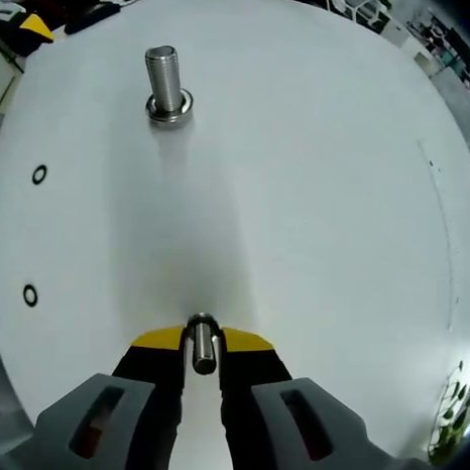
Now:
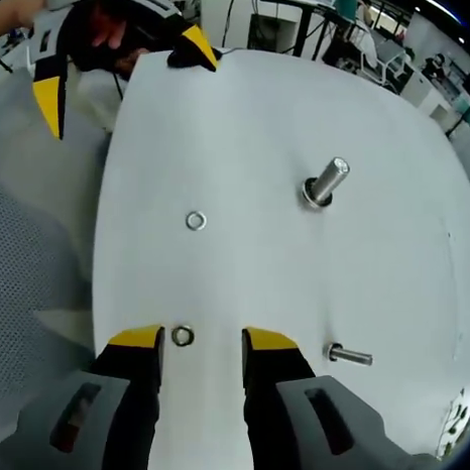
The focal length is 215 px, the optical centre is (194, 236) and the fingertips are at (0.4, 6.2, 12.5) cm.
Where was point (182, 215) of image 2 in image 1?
[32, 172]
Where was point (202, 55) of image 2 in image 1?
[38, 35]
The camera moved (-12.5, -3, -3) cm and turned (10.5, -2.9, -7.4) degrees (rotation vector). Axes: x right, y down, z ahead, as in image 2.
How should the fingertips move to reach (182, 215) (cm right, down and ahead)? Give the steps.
In image 1: (32, 172)
Lens distortion: too large to triangulate
Depth by eye ≈ 20.1 cm
Right of the camera = (x − centre x) × depth / focal length = (182 − 194) × 20.1 / 215 = -1.1 cm
Down from the camera = (y − centre y) × depth / focal length = (215 − 236) × 20.1 / 215 = -2.0 cm
Offset = (right, down, depth) − fingertips = (-1.1, -2.0, 20.1) − (0.4, 6.2, 12.5) = (-1.5, -8.2, 7.6) cm
If I closed now, would that point be between the fingertips? no
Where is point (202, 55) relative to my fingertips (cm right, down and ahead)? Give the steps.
In image 1: (38, 35)
Lens distortion: too large to triangulate
Depth by eye ≈ 13.8 cm
Right of the camera ≈ 0.7 cm
Down from the camera ≈ -15.8 cm
Offset = (right, down, depth) − fingertips = (0.7, -15.8, 13.8) − (0.4, 6.2, 12.5) = (0.3, -22.0, 1.3) cm
If I closed now, would that point be between the fingertips? no
